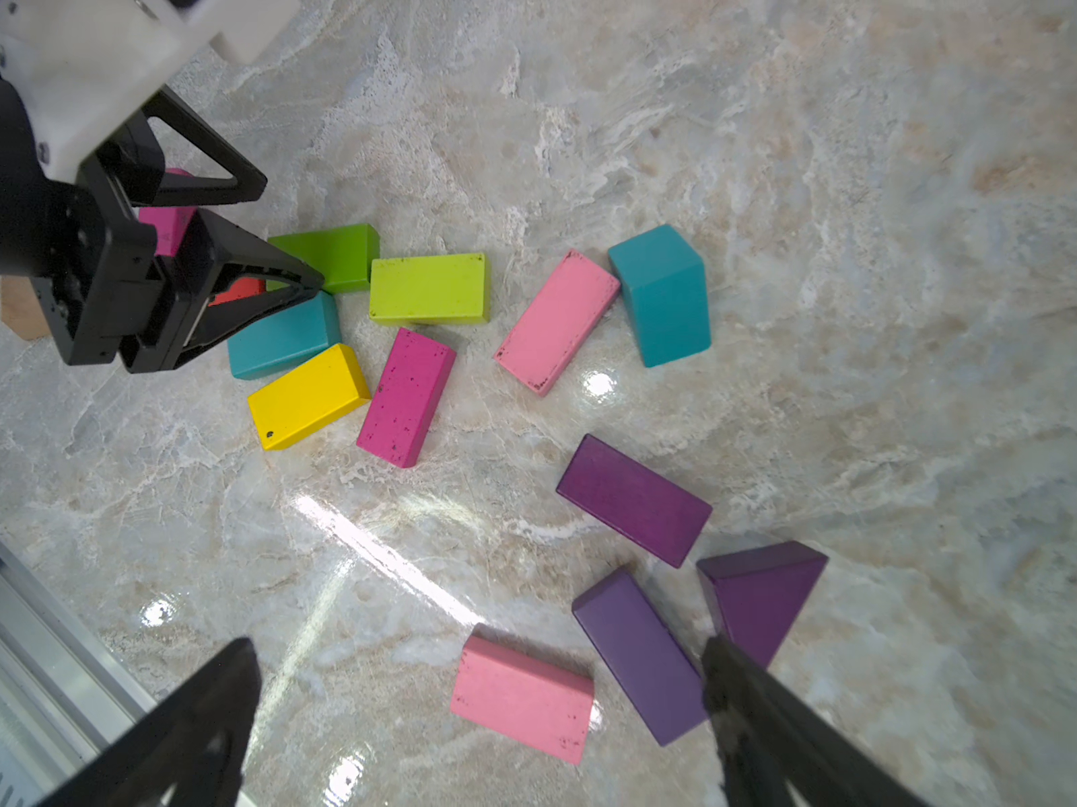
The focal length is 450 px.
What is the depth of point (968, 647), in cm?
17.7
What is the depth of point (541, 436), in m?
0.222
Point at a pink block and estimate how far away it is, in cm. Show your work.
Location: (524, 697)
Edge pixels: (458, 674), (588, 724)
Size in pixels = √((588 − 458)² + (724 − 674)²) = 139 px
Real size ≈ 5.9 cm
Depth = focal length × real size / size in pixels = 450 × 5.9 / 139 = 19.1 cm
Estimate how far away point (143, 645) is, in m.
0.263
